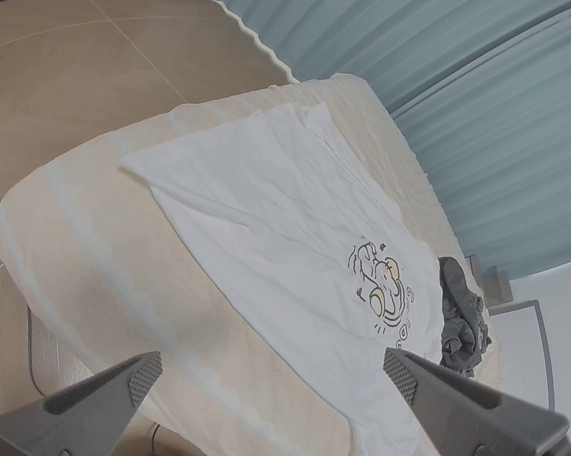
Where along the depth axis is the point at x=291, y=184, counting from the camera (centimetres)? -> About 35 centimetres.
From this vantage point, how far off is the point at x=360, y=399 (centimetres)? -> Somewhere near 28 centimetres.
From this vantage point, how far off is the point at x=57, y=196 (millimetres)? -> Maybe 148 millimetres.
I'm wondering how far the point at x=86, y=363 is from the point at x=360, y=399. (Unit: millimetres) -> Approximately 340 millimetres.
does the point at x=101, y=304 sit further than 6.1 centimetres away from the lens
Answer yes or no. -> yes
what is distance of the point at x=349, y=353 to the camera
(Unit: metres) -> 0.30 metres from the camera.
